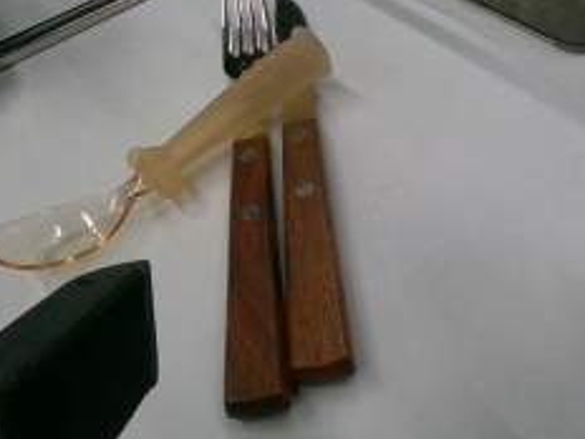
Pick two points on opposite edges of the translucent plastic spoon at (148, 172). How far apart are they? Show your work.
Actual size ≈ 12.5 cm
Edges: (6, 266), (326, 55)
Apparent size = √((326 - 6)² + (266 - 55)²) = 383 px
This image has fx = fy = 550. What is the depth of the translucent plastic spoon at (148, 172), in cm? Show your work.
Distance from the camera = focal length · actual size / apparent size = 550 · 12.5 / 383 = 18.0 cm
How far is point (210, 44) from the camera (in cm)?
24.7
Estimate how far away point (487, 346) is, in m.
0.141
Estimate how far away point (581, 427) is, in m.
0.126
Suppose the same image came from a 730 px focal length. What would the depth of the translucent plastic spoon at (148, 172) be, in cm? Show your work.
Distance from the camera = focal length · actual size / apparent size = 730 · 12.5 / 383 = 23.8 cm
